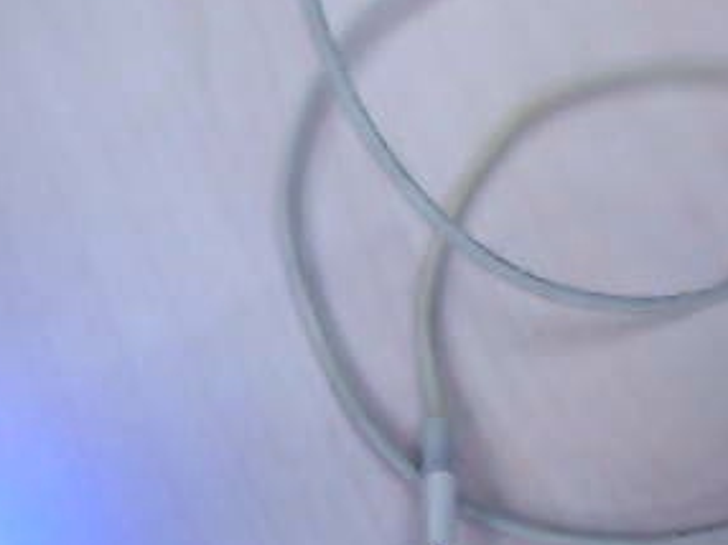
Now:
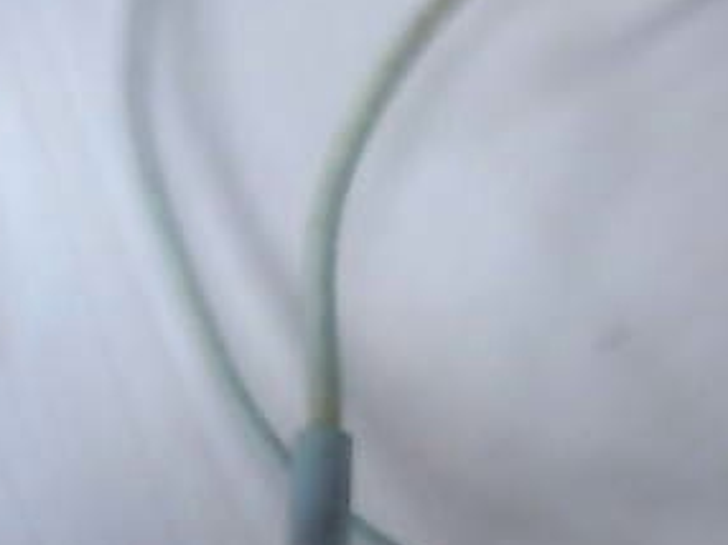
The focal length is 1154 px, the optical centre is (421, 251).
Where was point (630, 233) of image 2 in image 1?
out of view
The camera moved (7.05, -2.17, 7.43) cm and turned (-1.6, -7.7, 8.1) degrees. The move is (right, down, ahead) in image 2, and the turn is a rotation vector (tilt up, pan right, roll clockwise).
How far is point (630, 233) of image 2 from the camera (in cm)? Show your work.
In image 1: out of view, so can't triangulate
Depth ≈ 15.7 cm
